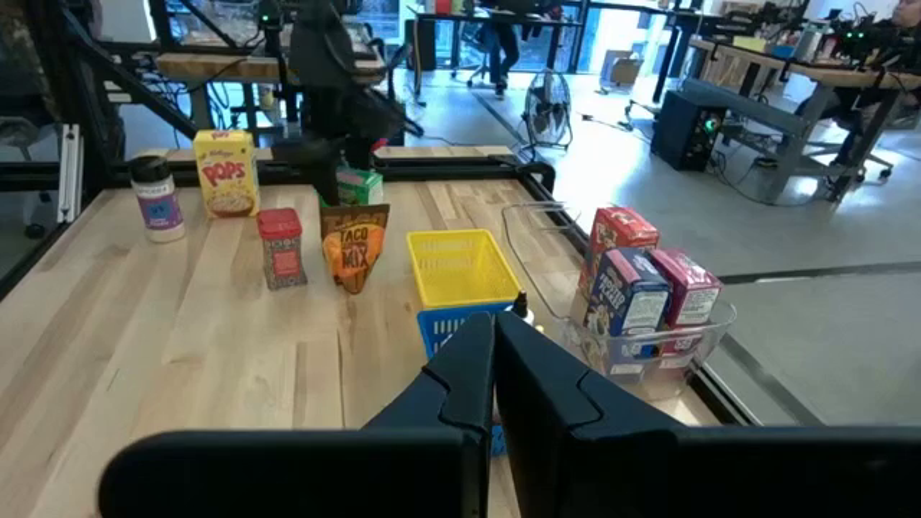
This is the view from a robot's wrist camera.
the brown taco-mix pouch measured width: 2.7 inches
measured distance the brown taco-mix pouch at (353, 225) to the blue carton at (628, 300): 12.2 inches
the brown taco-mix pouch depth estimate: 21.5 inches
